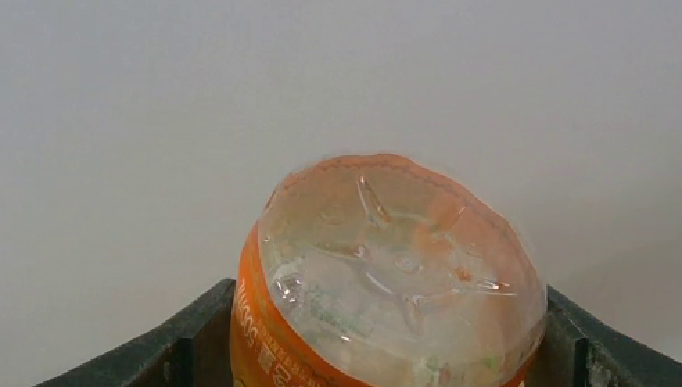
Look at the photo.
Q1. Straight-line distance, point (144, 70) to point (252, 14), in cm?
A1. 5.7

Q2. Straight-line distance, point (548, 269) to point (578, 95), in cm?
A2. 13.6

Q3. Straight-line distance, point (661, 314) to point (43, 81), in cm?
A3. 41.9

